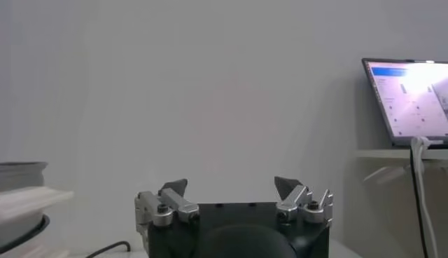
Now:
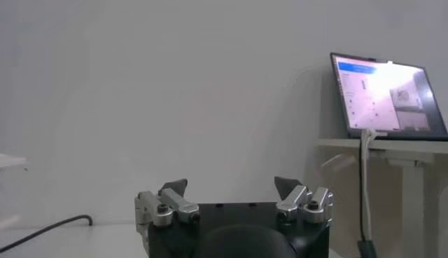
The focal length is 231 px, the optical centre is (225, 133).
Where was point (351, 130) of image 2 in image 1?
[395, 138]
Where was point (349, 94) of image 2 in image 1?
[388, 101]
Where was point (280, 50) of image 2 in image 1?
[308, 62]
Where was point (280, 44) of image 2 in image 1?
[307, 55]
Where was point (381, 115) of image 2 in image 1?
[429, 120]
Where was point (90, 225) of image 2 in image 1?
[128, 251]
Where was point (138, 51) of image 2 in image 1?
[167, 76]
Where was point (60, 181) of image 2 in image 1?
[100, 208]
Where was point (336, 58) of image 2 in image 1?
[369, 63]
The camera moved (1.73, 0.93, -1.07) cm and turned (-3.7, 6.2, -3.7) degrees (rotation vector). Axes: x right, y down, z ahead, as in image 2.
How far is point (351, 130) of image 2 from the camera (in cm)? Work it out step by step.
Same point in image 1: (395, 138)
Lens distortion: small
Without the rotation = (395, 138) rotated by (3.7, -6.2, 3.7) degrees = (359, 133)
Disparity in x = 359 − 351 = 8 px, too small to triangulate
Depth by eye ≈ 59.2 cm
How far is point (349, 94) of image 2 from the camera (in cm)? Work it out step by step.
Same point in image 1: (388, 101)
Lens distortion: small
Without the rotation = (388, 101) rotated by (3.7, -6.2, 3.7) degrees = (356, 98)
Disparity in x = 356 − 349 = 7 px, too small to triangulate
Depth by eye ≈ 63.5 cm
